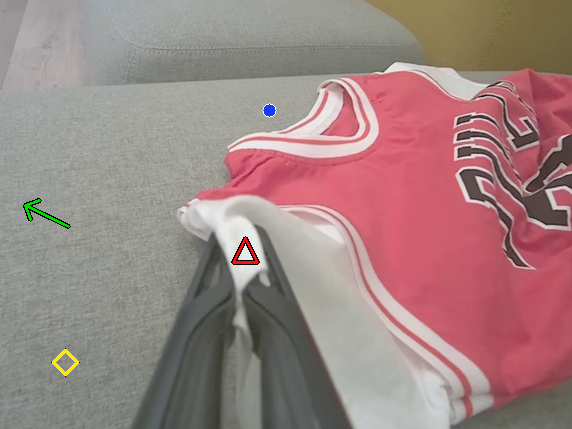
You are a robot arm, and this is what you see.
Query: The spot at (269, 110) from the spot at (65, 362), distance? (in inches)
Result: 9.2 in
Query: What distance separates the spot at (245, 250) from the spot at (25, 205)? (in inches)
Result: 6.4 in
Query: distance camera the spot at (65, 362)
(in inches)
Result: 5.3 in
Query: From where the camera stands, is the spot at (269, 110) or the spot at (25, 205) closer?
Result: the spot at (25, 205)
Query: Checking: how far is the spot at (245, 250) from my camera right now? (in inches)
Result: 3.4 in
